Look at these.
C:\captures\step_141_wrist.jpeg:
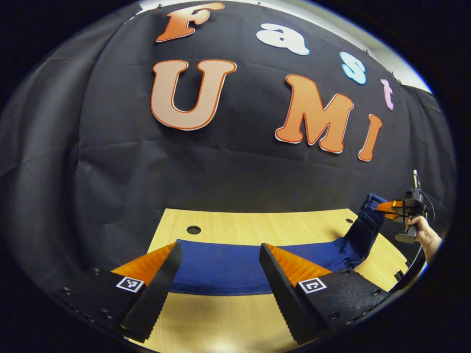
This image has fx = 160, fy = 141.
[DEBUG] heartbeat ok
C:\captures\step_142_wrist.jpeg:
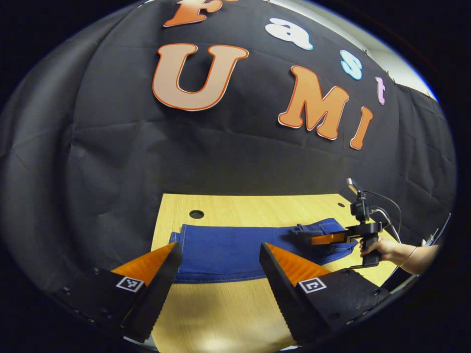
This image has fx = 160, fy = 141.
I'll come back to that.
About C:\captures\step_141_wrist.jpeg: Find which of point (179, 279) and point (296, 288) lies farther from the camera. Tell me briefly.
Point (179, 279) is deeper.
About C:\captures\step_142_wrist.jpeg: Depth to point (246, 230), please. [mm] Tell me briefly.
487 mm or so.
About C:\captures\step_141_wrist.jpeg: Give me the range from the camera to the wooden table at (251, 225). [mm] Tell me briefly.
About 633 mm from the camera.
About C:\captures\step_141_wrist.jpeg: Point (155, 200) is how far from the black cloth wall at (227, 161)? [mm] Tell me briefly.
It comes to 347 mm.
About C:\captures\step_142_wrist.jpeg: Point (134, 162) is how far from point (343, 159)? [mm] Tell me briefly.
It comes to 1083 mm.
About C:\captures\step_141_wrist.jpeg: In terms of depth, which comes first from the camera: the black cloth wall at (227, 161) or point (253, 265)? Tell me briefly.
The closer one is point (253, 265).
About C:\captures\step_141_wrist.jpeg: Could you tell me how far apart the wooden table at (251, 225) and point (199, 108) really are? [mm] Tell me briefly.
About 557 mm, straight-line.
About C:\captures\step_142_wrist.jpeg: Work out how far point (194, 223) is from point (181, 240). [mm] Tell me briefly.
I'd say 114 mm.
